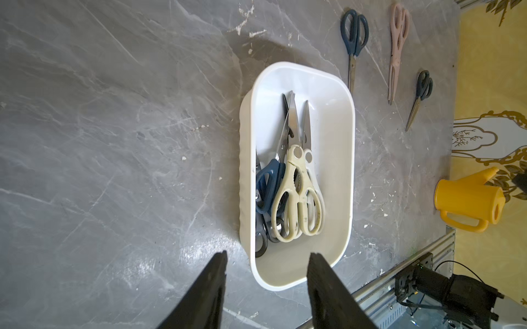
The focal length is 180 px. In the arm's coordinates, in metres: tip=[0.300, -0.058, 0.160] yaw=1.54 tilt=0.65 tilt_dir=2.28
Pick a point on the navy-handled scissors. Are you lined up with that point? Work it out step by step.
Navy-handled scissors: at (354, 46)
Going straight down, the gripper lands at: (205, 197)
Gap right in the picture: about 0.267 m
Gap up in the picture: about 0.231 m
Picture right, in the arm's axes = (cos(yaw), sin(yaw)) = (cos(1.54), sin(1.54)) = (0.031, 1.000)
Picture up, in the arm's axes = (-sin(yaw), cos(yaw)) = (-1.000, 0.031)
Move = gap right * picture right + gap up * picture up = 0.267 * (0.031, 1.000) + 0.231 * (-1.000, 0.031) = (-0.223, 0.274) m
Target = tip + move = (0.300, -0.058) + (-0.223, 0.274) = (0.077, 0.216) m
Length of the move = sqrt((-0.223)^2 + 0.274^2) = 0.353 m
Lined up (within 0.02 m)? 0.353 >= 0.02, so no
